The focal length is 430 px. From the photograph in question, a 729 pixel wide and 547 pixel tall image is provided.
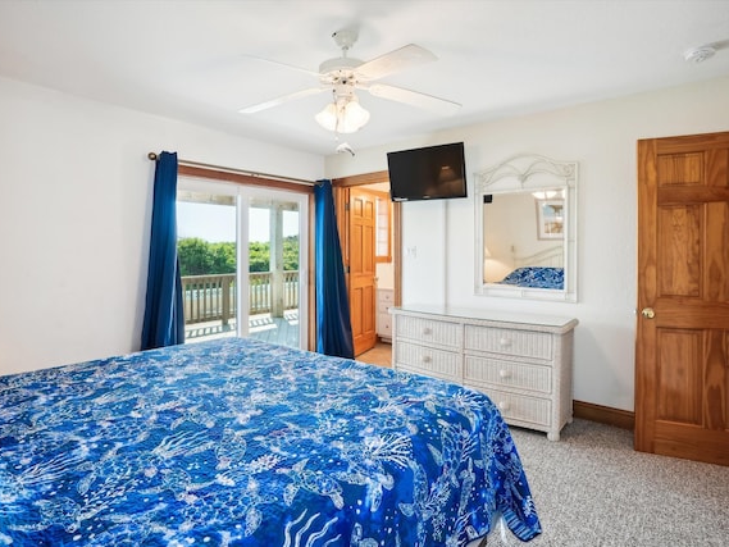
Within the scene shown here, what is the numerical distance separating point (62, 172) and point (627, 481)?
13.6 ft

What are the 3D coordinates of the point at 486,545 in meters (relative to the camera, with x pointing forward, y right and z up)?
(1.90, 0.53, -1.19)

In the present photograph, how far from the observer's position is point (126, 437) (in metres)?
1.31

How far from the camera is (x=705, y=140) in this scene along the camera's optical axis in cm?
266

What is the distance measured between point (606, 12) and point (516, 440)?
2.64m

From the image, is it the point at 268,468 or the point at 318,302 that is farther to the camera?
the point at 318,302

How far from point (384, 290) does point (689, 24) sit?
428cm

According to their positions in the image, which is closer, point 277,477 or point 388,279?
point 277,477

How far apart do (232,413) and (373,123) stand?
9.86 ft

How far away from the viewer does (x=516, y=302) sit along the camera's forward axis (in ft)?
12.4

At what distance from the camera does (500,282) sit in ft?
12.6

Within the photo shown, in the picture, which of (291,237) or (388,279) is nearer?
(291,237)

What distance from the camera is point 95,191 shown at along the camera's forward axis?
3161mm

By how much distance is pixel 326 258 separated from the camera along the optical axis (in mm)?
4870

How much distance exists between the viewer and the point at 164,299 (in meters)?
3.39

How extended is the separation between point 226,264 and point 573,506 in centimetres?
337

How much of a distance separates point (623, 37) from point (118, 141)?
343cm

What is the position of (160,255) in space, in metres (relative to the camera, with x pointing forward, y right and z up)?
(3.43, -1.66, 0.15)

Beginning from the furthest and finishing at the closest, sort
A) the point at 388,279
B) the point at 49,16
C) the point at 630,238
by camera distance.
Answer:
the point at 388,279 > the point at 630,238 > the point at 49,16

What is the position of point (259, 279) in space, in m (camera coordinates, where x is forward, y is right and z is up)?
(4.51, -1.12, -0.07)

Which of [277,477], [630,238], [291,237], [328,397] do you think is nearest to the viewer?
[277,477]

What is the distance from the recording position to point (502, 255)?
3.82 m

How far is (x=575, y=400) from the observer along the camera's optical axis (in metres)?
3.48
